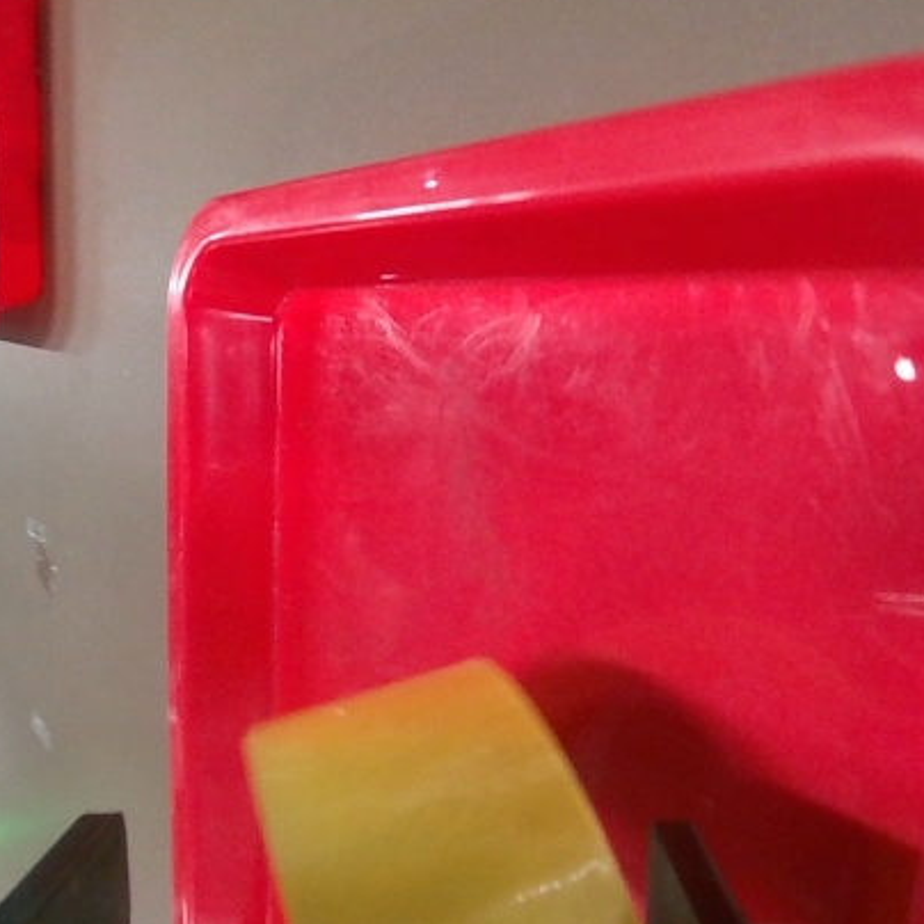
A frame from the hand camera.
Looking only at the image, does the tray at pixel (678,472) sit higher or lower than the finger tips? higher
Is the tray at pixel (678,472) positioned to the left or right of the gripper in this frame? right
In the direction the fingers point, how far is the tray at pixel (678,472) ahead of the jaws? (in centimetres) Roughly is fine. approx. 2 cm
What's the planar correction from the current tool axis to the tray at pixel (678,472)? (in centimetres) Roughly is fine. right: 6 cm / up: 7 cm
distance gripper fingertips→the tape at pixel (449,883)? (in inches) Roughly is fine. approx. 1 in
